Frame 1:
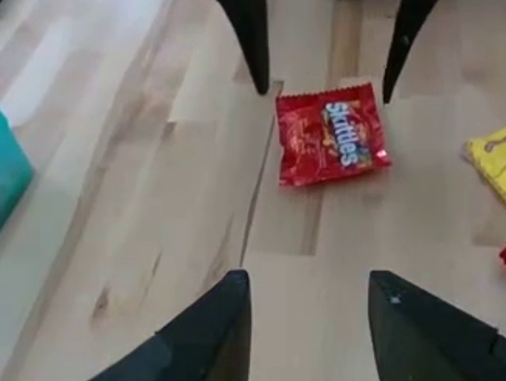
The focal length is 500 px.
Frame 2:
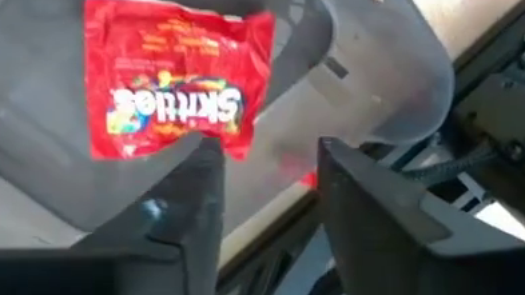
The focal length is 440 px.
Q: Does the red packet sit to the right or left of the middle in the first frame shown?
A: right
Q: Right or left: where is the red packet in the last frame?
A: left
